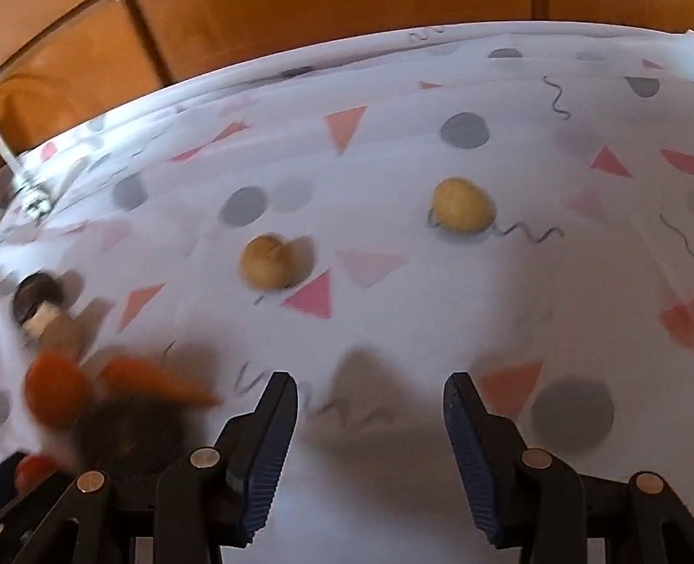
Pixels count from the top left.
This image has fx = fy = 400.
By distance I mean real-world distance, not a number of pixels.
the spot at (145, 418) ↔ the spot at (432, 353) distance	0.113 m
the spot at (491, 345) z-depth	0.144 m
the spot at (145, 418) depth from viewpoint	0.131 m
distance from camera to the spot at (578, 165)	0.192 m
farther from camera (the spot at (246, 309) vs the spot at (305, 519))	The spot at (246, 309)
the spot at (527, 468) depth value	0.070 m
